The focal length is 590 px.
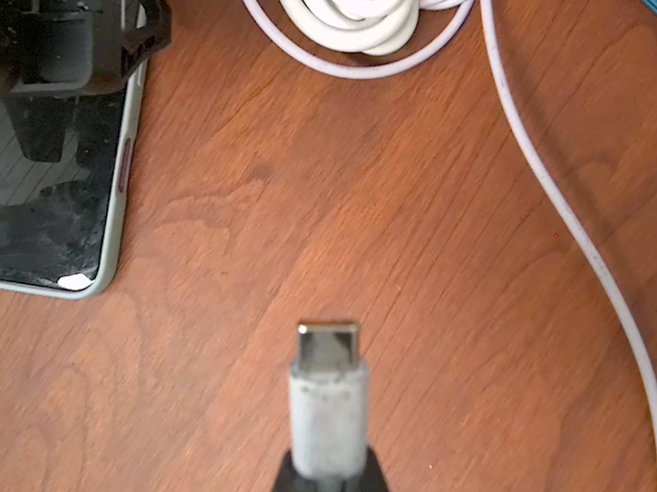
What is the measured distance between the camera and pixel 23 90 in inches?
6.26

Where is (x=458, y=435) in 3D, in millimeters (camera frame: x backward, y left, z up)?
(-227, -48, -63)

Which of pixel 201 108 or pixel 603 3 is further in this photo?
pixel 201 108

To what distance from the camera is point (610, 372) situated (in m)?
0.217

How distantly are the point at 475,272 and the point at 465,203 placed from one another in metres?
0.025

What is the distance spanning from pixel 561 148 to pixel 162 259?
166 millimetres

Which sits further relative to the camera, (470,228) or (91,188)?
(91,188)

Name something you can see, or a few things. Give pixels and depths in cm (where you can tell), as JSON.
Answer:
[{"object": "charging cable", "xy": [570, 218]}, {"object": "phone", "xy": [42, 187], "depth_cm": 25.2}]

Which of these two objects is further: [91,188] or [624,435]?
[91,188]

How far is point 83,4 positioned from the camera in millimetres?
156

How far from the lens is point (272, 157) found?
0.243 metres

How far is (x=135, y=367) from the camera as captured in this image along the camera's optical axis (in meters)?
0.252

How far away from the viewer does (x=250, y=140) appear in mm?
245

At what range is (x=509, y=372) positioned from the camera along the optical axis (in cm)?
22.4

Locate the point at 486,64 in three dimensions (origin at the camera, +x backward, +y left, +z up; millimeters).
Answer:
(-227, -63, 68)

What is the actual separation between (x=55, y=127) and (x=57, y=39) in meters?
0.106

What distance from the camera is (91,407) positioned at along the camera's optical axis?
255 mm

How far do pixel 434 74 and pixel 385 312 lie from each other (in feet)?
0.295
